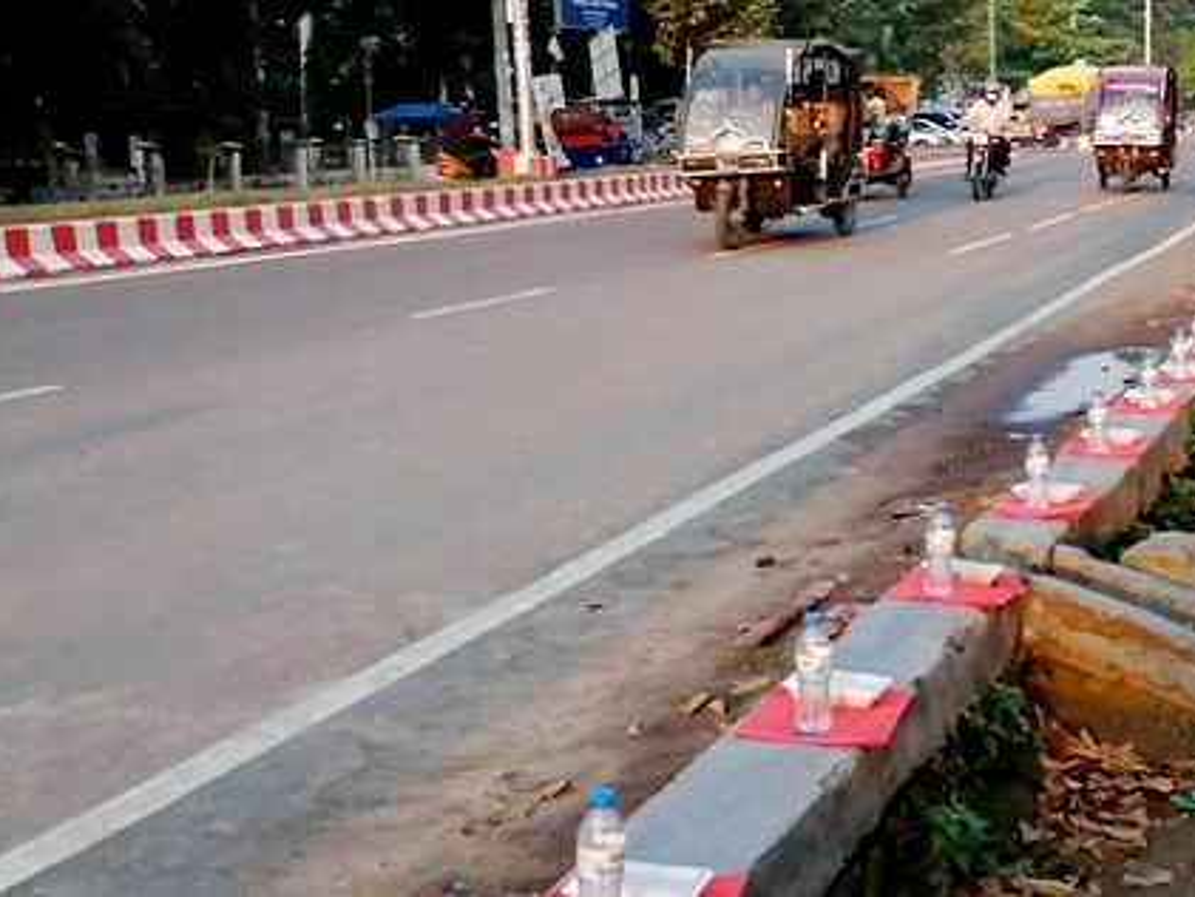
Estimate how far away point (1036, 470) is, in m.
6.18
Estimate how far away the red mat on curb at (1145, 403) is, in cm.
825.0
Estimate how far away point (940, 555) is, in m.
5.16
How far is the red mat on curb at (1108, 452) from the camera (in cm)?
722.3
